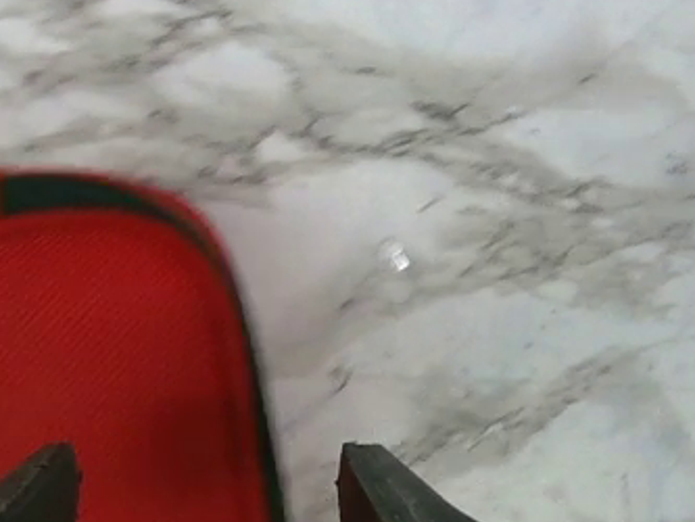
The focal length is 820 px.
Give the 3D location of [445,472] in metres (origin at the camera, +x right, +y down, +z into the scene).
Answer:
(0.034, 0.074, 0.285)

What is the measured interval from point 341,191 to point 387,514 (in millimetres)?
179

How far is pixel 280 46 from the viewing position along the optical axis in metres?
0.27

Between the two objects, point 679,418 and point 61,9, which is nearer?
point 61,9

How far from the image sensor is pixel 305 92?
0.27 m

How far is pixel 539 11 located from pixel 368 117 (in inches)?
2.50

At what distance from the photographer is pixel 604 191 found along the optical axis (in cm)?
28.7

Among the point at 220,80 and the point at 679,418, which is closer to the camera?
the point at 220,80

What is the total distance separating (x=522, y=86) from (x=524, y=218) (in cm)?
4.2

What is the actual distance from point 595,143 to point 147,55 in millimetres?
149

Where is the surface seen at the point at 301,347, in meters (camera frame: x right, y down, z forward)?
(-0.016, 0.029, 0.277)

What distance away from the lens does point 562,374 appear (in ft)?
0.95

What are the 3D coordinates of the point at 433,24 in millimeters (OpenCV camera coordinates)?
(26, -75, 277)

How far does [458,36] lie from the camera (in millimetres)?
279

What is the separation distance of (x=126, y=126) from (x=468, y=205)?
11.5 cm

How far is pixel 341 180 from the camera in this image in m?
0.28

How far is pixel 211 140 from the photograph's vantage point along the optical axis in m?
0.27

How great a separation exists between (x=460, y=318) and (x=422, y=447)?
0.152 feet

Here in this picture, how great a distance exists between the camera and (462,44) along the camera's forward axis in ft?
0.92

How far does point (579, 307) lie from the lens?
0.29 metres

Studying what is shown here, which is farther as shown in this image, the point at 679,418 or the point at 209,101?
the point at 679,418
